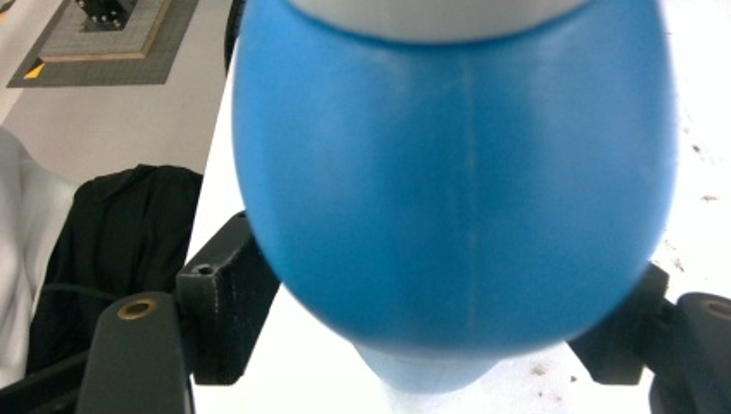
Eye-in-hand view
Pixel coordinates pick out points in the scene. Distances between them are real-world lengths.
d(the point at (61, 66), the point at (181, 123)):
57 centimetres
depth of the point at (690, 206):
20 centimetres
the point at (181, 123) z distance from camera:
110 centimetres
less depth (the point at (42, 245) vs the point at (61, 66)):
the point at (42, 245)
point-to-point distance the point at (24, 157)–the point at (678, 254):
53 centimetres
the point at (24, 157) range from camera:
37 centimetres
